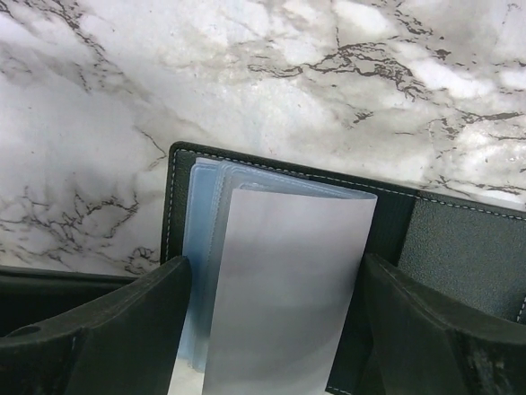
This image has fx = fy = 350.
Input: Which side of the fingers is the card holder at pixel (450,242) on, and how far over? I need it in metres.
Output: Right by 0.073 metres.
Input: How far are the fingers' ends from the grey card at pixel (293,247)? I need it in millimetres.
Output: 21 millimetres.
